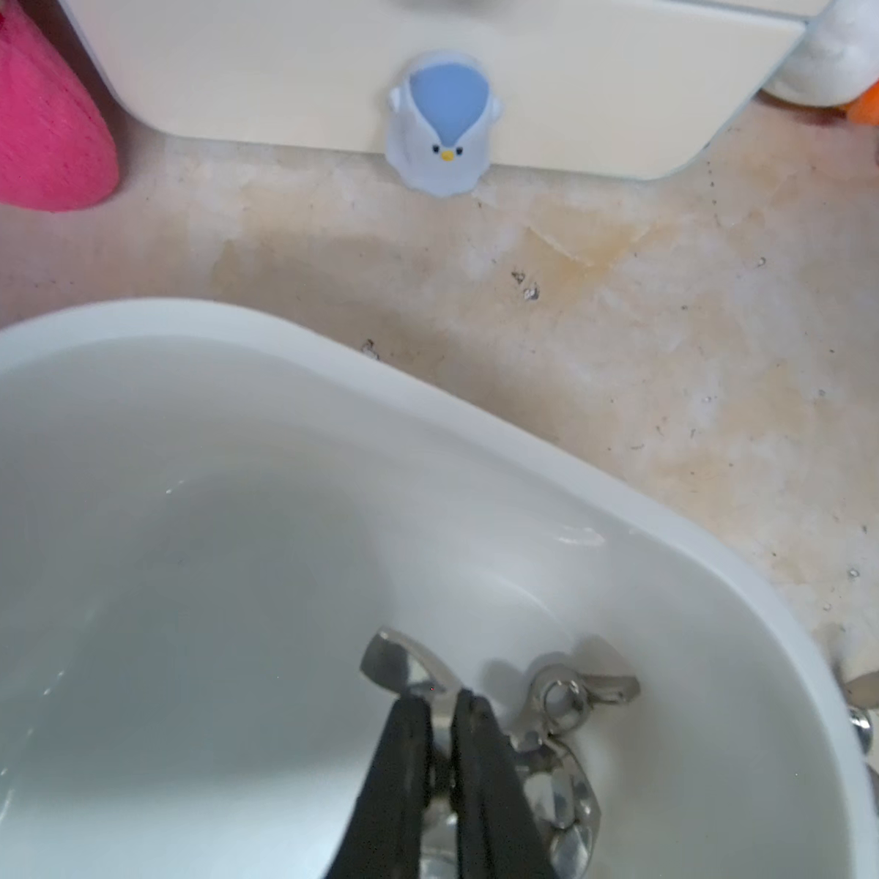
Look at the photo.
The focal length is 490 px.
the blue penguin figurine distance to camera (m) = 0.12
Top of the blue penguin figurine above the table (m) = 0.04
